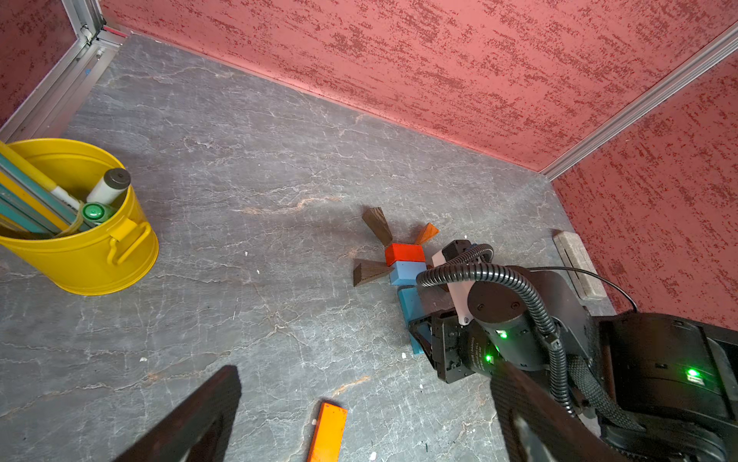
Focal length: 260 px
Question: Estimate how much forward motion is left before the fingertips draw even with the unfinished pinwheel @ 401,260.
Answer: 11.4 in

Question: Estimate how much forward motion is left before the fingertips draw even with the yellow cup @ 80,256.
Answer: 4.6 in

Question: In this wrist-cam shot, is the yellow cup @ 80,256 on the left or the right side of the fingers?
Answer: Left

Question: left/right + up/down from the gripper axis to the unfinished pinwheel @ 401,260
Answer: Right 2.2 in and down 5.6 in

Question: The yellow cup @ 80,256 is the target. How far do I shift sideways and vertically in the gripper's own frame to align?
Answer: Left 9.2 in and down 1.0 in

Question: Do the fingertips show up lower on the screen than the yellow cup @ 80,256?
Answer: Yes

